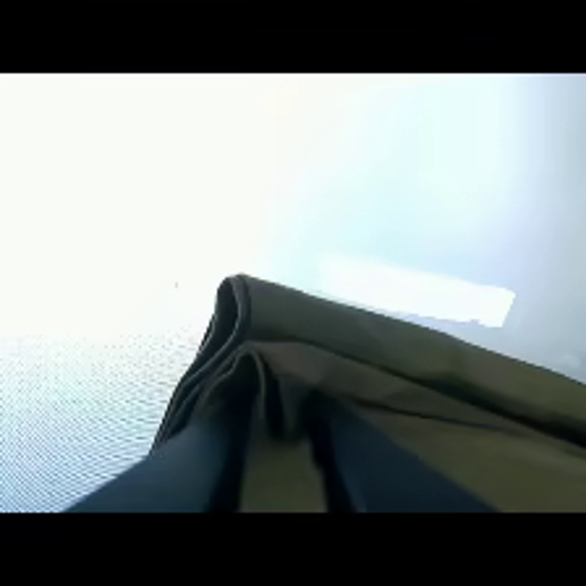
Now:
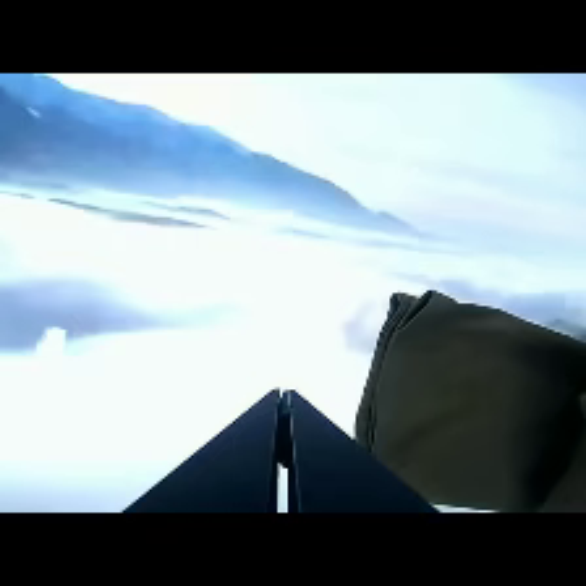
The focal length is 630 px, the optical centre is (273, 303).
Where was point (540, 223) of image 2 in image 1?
out of view
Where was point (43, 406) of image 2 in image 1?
out of view
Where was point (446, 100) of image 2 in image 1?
out of view
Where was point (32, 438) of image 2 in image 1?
out of view
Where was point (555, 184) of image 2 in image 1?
out of view
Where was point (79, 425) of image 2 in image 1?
out of view
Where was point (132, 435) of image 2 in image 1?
out of view
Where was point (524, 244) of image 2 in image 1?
out of view
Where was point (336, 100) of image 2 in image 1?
out of view
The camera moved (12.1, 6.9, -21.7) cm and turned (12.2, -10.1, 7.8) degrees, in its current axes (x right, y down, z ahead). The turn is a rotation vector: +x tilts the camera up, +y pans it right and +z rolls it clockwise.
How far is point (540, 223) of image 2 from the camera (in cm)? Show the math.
Match in image 1: out of view, so can't triangulate
Depth by eye ≈ 49.9 cm
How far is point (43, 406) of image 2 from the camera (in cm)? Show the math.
Match in image 1: out of view, so can't triangulate
Depth by eye ≈ 38.8 cm
